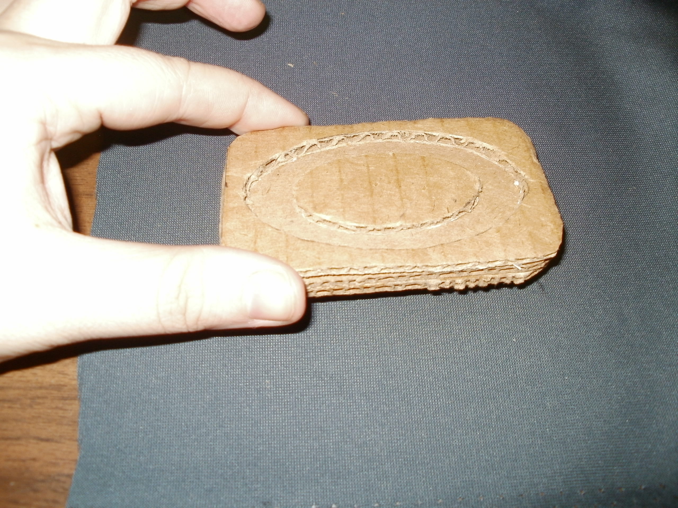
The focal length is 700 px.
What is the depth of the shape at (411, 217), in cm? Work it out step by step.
Edge pixels: (220, 225), (558, 208)
Real size ~ 9.5 cm
Size in the image = sqrt((558 - 220)**2 + (225 - 208)**2) = 338 px
Distance = focal length * real size / size in the image = 700 * 9.5 / 338 = 19.7 cm
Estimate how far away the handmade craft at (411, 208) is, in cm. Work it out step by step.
Edge pixels: (219, 231), (559, 212)
Real size ~ 9.5 cm
Size in the image = sqrt((559 - 219)**2 + (231 - 212)**2) = 341 px
Distance = focal length * real size / size in the image = 700 * 9.5 / 341 = 19.5 cm
